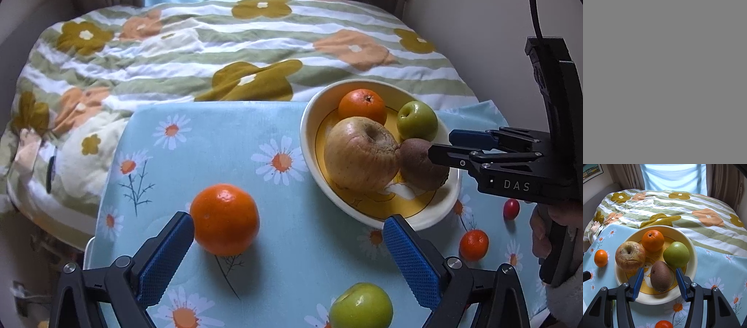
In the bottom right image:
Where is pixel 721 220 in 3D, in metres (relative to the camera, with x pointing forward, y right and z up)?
(0.509, 0.488, 0.228)

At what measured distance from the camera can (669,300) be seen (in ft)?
0.38

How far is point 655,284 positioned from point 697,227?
47.4cm

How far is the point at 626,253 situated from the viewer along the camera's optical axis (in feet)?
0.48

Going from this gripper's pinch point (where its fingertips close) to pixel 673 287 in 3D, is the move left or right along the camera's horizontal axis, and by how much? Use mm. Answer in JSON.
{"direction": "right", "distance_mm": 28}

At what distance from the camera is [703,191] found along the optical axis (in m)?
0.95

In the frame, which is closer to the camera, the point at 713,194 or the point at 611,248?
the point at 611,248

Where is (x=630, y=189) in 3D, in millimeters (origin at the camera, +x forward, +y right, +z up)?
(1081, -629, 1119)

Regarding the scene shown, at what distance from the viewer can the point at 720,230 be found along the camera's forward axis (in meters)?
0.46

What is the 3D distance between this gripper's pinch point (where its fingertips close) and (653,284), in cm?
2.9

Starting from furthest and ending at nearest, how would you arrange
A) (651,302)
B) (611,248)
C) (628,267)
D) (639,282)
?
(611,248) → (628,267) → (651,302) → (639,282)

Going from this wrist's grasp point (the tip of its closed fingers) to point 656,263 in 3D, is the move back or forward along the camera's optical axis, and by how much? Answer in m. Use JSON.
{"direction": "forward", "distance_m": 0.023}

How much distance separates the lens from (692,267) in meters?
0.15

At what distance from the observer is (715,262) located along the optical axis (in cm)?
17.6

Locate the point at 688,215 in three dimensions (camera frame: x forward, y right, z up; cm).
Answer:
(56.3, 18.8, 24.1)

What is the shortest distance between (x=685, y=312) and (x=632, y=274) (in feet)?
0.53

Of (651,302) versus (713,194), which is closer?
(651,302)

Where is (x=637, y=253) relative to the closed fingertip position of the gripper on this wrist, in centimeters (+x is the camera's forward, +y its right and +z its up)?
(2.1, -4.6, 2.9)

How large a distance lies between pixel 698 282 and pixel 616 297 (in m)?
0.17

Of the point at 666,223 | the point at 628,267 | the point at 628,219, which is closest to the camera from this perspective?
the point at 628,267

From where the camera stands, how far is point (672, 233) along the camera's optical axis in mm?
212

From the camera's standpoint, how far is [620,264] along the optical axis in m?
0.13

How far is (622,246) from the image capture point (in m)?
0.15

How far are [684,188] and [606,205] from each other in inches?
49.17

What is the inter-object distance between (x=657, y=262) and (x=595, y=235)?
36.89 inches

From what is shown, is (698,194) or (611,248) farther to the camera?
(698,194)

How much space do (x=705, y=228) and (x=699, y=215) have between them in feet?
0.47
